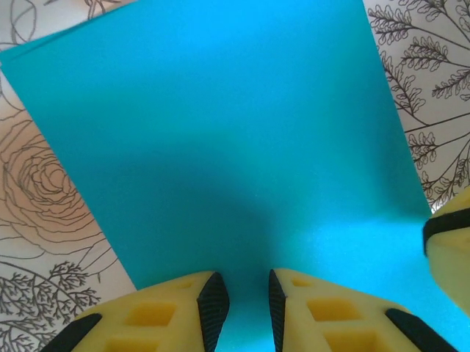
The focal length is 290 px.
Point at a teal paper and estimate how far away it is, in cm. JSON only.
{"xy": [225, 133], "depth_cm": 8.3}
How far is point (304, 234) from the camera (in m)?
0.093
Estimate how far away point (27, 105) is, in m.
0.073
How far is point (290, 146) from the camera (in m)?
0.088
